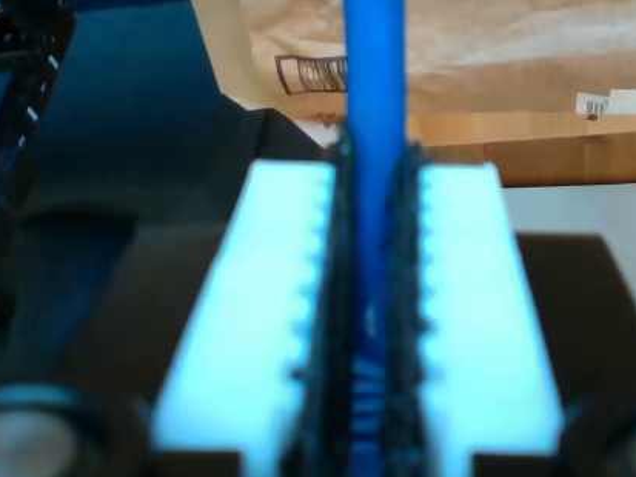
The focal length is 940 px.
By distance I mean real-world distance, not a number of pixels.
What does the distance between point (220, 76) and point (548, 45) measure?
20.3 cm

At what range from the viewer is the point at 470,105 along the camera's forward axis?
1.890ft

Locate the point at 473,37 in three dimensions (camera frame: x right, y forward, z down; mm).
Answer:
(88, 526, -115)

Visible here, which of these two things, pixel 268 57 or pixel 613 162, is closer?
pixel 268 57

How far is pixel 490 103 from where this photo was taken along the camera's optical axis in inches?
22.61

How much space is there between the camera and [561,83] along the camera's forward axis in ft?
1.807

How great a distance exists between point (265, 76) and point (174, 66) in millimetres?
680

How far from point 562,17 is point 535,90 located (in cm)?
5.6

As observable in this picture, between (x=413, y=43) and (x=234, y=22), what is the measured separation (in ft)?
0.350

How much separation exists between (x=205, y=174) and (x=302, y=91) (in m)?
0.605

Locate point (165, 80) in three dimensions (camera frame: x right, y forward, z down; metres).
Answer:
(-0.193, 1.204, -0.201)

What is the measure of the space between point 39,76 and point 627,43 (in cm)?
37.5

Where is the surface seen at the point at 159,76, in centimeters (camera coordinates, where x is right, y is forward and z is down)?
(-20.0, 120.5, -20.7)

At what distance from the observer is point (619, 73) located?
0.535 metres

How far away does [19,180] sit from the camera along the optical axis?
22.78 inches

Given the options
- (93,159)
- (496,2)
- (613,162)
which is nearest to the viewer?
(496,2)

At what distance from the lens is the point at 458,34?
0.525 meters

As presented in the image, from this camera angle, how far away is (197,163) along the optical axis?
115.2 centimetres

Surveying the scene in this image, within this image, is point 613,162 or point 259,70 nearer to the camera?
point 259,70

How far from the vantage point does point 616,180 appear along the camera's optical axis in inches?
83.75

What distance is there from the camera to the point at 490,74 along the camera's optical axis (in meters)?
0.542

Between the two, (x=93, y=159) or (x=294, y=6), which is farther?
(x=93, y=159)

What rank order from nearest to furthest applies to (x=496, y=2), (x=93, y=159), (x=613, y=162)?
(x=496, y=2)
(x=93, y=159)
(x=613, y=162)
